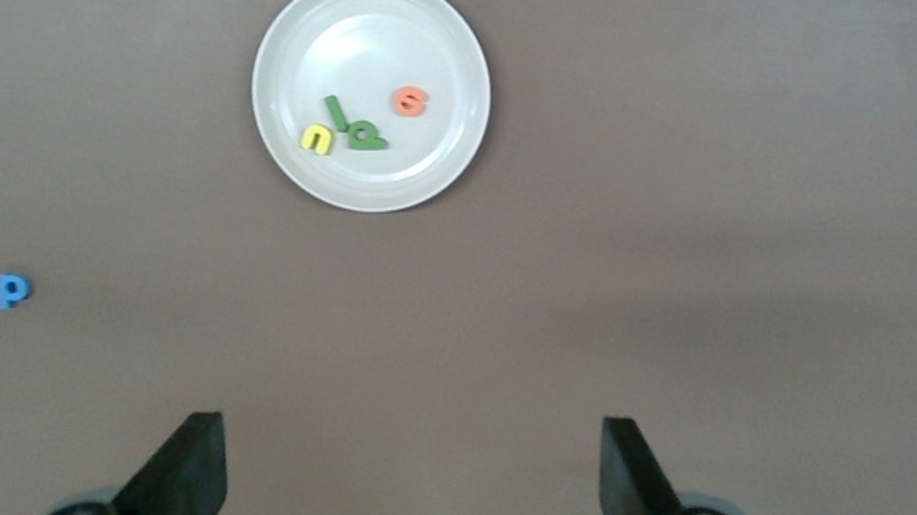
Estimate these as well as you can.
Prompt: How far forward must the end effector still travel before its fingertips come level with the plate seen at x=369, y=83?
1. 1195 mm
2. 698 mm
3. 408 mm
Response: 3.

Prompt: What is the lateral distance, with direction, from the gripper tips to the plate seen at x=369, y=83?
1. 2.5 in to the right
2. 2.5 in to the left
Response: 2.

